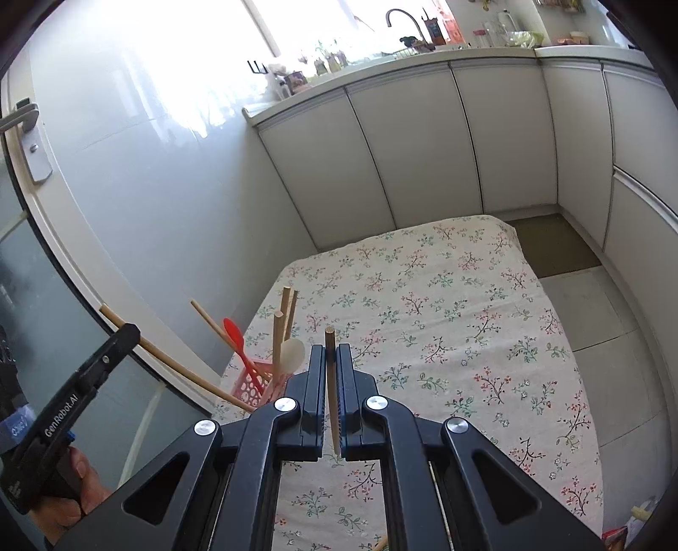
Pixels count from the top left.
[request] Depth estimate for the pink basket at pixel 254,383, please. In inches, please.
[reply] 13.6 inches
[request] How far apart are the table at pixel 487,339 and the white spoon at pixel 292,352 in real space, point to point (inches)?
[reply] 11.3 inches
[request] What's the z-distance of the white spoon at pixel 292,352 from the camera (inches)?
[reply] 11.4 inches
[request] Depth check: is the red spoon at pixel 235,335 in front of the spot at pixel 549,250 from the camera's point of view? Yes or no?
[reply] Yes
